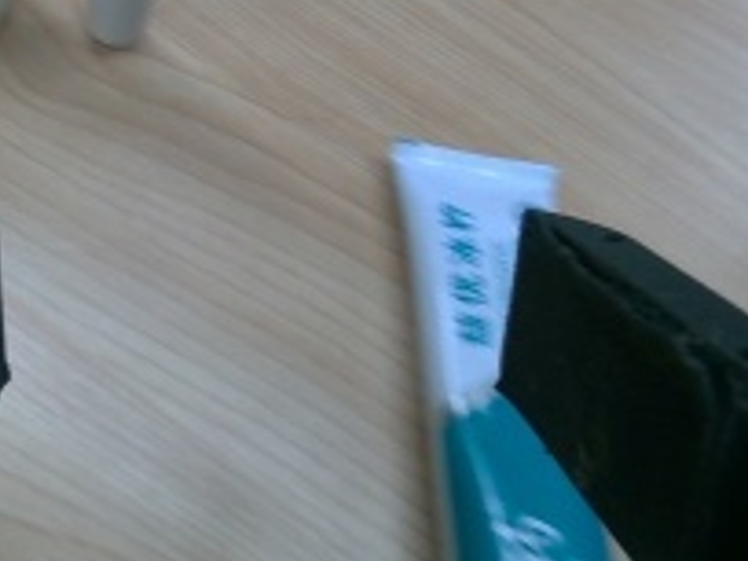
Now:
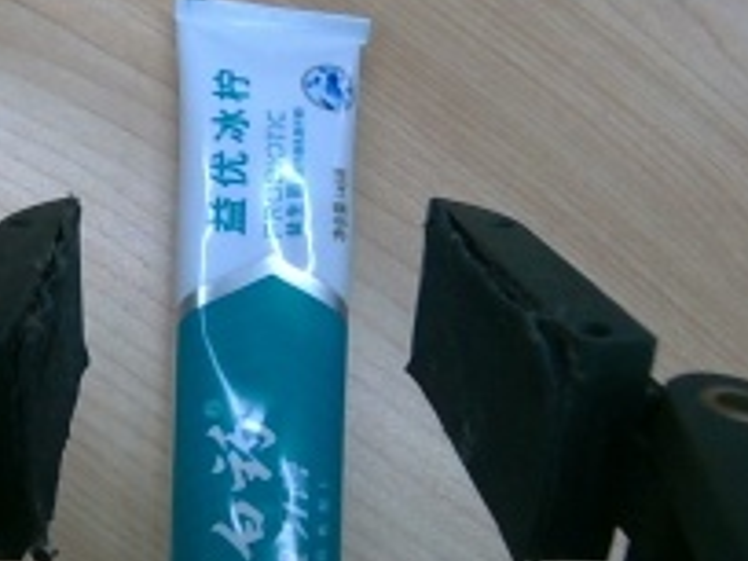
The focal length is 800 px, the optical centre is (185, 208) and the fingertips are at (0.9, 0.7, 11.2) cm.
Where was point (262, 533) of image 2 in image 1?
out of view
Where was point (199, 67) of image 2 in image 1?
[425, 201]
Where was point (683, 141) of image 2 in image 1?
out of view
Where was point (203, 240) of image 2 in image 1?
[453, 353]
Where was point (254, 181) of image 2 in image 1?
[493, 300]
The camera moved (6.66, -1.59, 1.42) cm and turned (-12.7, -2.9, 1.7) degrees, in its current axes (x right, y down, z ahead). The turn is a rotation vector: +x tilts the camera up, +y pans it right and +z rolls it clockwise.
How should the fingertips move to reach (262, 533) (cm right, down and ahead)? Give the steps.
Same point in image 1: out of view, so can't triangulate
Depth ≈ 14.6 cm
Right of the camera = (x − centre x) × depth ÷ focal length = (262 − 185) × 14.6 ÷ 800 = 1.4 cm
Down from the camera = (y − centre y) × depth ÷ focal length = (533 − 208) × 14.6 ÷ 800 = 5.9 cm
From the fingertips = (right, down, depth) − fingertips = (1.4, 5.9, 14.6) − (0.9, 0.7, 11.2) = (0.5, 5.2, 3.4) cm
Between the fingers? no
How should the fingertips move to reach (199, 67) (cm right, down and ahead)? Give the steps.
Same point in image 1: (425, 201)
Lens distortion: small
With the camera's turn undone = (425, 201) rotated by (12.7, 2.9, -1.7) degrees = (475, 10)
Parallax in x = 475 − 199 = 276 px
Pixels from centre = 475 − 185 = 290 px
Depth = (focal length × move right − pixels from centre × move ahead) ÷ parallax = (800 × 6.66 − 290 × 1.42) ÷ 276 = (5328 − 411.8) ÷ 276 = 4916.2 ÷ 276 = 17.8 cm
Right of the camera = (x − centre x) × depth ÷ focal length = (199 − 185) × 17.8 ÷ 800 = 0.3 cm
Down from the camera = (y − centre y) × depth ÷ focal length = (67 − 208) × 17.8 ÷ 800 = -3.1 cm
From the fingertips = (right, down, depth) − fingertips = (0.3, -3.1, 17.8) − (0.9, 0.7, 11.2) = (-0.6, -3.8, 6.6) cm
Between the fingers? no
